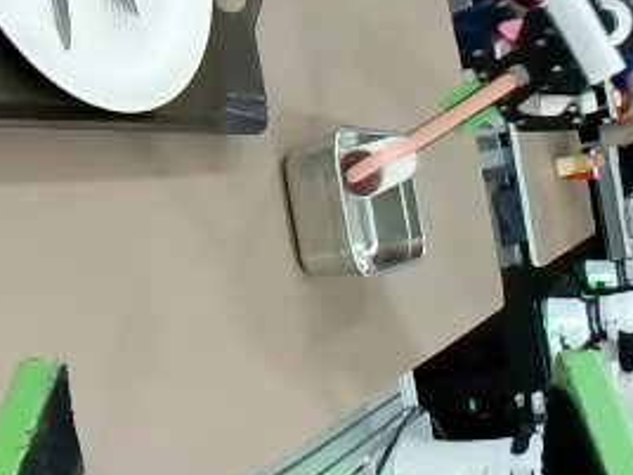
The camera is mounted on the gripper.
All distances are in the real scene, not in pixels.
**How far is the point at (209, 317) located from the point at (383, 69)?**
47.8 cm

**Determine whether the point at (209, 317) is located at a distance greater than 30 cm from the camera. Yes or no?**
yes

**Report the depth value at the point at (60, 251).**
46.3 cm

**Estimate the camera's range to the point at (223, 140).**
63.6 cm

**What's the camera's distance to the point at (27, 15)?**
43.6 cm

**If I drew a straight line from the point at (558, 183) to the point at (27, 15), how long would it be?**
228.3 cm

